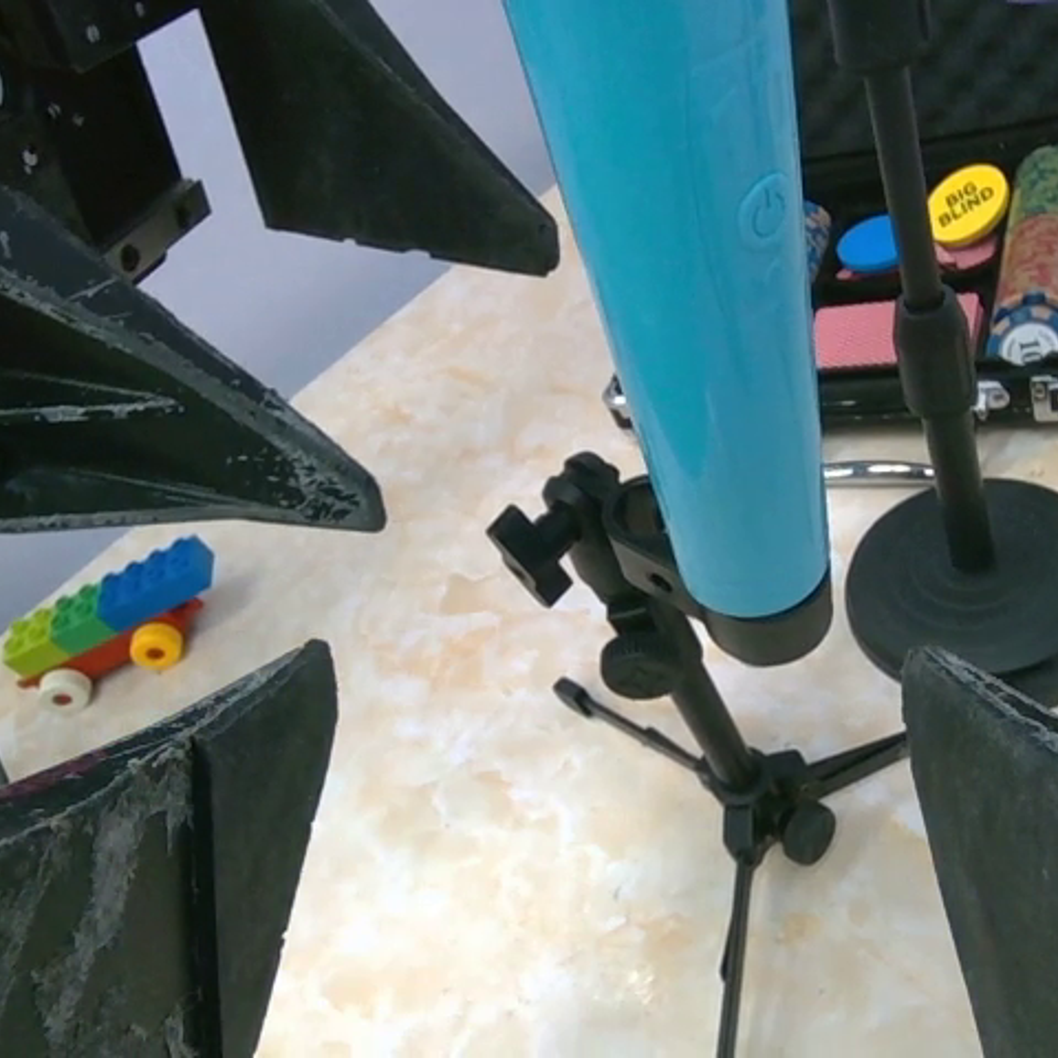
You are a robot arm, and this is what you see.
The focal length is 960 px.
Query: How long is the toy brick car, measured along its longest visible side? Roughly is fine. Use a full sentence.
Result: The object referred to as the toy brick car is roughly 12 centimeters long.
Query: Give the depth of the toy brick car relative to the camera. Roughly is fine. Use a full sentence.
Result: The estimated depth of the toy brick car from the camera is 55 centimeters.
Query: What width must the gripper clear to close on the toy brick car? Roughly is fine. Use a full sentence.
Result: Width-wise, the toy brick car comes in at 5 centimeters.
Query: For the thin matte black stand pole near 984,578 and the blue microphone, which is farther from the camera? Use a full sentence.
Result: Comparing the thin matte black stand pole near 984,578 with the blue microphone, the object at greater depth is the thin matte black stand pole.
